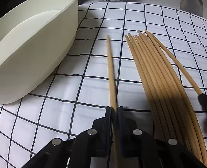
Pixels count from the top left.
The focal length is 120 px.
Estimate how far from the lens the cream oval tub at pixel (54, 40) is. Measure in cm. Number only.
Answer:
11.8
How far is the single bamboo chopstick at pixel (110, 65) located from the surface at (187, 26), in cm? Number only.
Answer:
23.9
How far does the single bamboo chopstick at pixel (110, 65) lie from the point of view of this shot, in cm? Number only.
Answer:
16.1
Based on this photo, what's the distance between the checked cloth at pixel (170, 20) and the cream oval tub at pixel (54, 40), in cm? Number only.
Answer:
26.3
I'd like the distance from the camera to the surface at (187, 26). Measure in cm. Number only.
Answer:
20.6
please estimate depth for the metal spatula at pixel (192, 3)
Measure in cm. Number only.
Answer:
19.7
Tell which is farther away: the surface at (185, 61) or the checked cloth at pixel (170, 20).
Answer:
checked cloth at pixel (170, 20)
how far away is the surface at (60, 110) from the camera in this shot
Measure in cm. Number only.
Answer:
13.3
